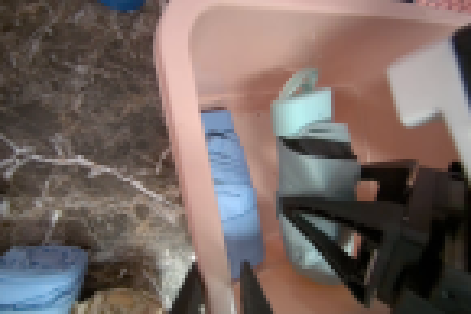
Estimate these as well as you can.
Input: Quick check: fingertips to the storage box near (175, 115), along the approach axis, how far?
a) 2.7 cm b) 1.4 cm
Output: b
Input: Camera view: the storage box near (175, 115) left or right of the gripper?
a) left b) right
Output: a
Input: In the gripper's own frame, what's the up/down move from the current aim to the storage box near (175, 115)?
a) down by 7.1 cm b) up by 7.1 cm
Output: b
